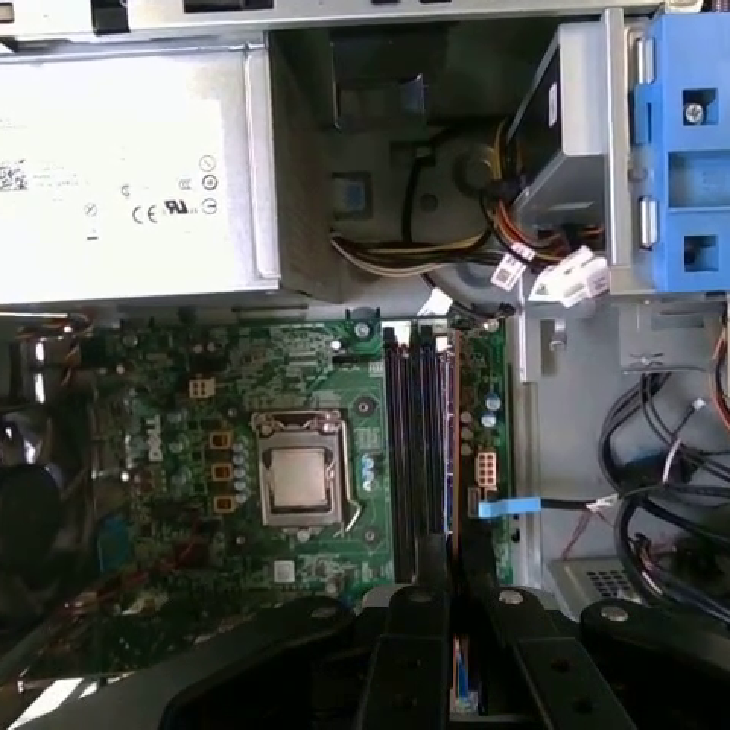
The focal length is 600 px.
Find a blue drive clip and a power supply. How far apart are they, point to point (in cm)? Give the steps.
Blue drive clip: at (707, 154), depth ≈ 18.1 cm
Power supply: at (84, 169), depth ≈ 19.2 cm
Gap in the image plane ≈ 19.6 cm
Depth gap = 19.2 − 18.1 = 1.1 cm
Distance = √(gap in the image plane² + depth gap²) = √(19.6² + 1.1²) = 19.6 cm
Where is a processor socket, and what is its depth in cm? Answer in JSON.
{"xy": [292, 482], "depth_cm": 34.0}
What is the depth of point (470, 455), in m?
0.335
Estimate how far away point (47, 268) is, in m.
0.195
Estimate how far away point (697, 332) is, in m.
0.293
